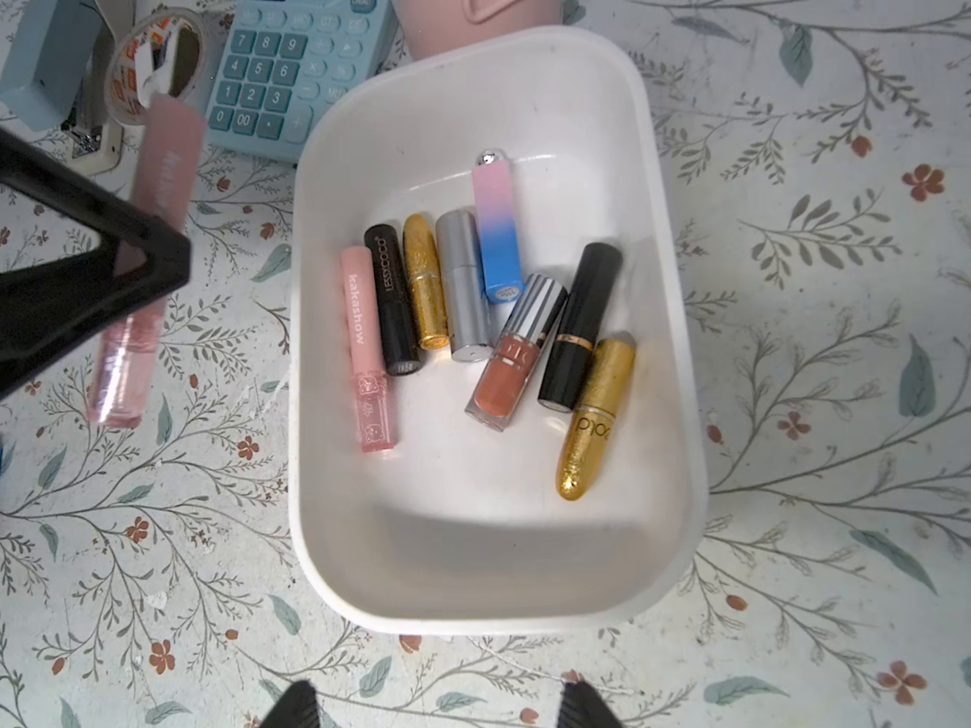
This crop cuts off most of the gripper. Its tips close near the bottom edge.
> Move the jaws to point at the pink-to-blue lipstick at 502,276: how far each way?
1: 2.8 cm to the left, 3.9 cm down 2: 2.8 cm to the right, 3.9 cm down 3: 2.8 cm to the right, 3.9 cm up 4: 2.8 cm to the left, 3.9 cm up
3
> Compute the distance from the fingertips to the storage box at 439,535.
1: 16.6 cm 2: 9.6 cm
1
